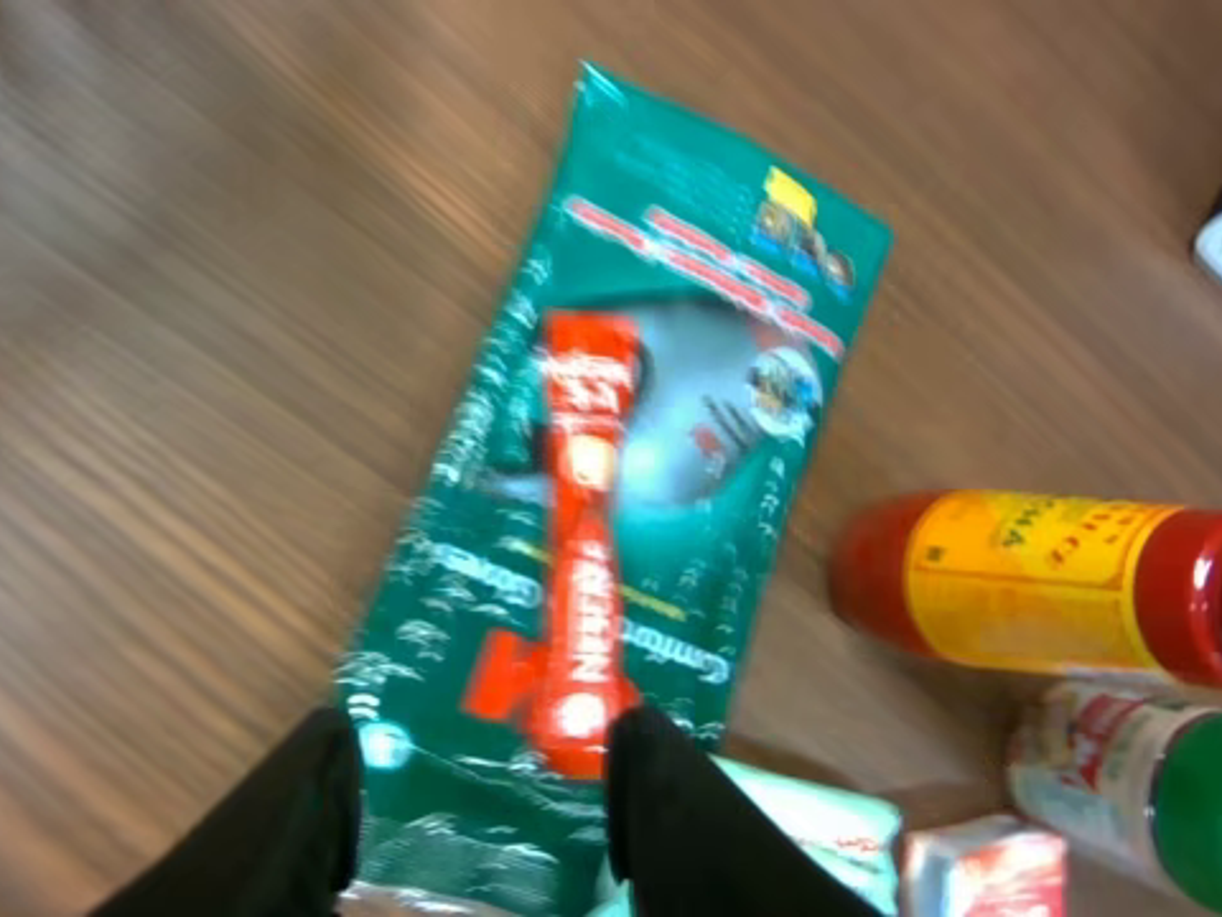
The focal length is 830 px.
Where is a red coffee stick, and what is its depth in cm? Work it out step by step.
Location: (579, 701)
Endpoints: (575, 778), (594, 315)
Size in pixels = sqrt((594 - 575)^2 + (778 - 315)^2) = 463 px
Physical size: about 15.5 cm
Depth = focal length * physical size / size in pixels = 830 * 15.5 / 463 = 27.8 cm
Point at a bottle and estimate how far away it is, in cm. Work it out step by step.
Location: (991, 576)
Endpoints: (1064, 672), (1078, 500)
Size in pixels = sqrt((1078 - 1064)^2 + (672 - 500)^2) = 173 px
Physical size: about 5.0 cm
Depth = focal length * physical size / size in pixels = 830 * 5.0 / 173 = 24.0 cm
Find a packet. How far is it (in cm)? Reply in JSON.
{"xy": [691, 240], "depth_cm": 30.2}
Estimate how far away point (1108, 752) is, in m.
0.295
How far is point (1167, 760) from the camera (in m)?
0.277
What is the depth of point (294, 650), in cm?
27.4
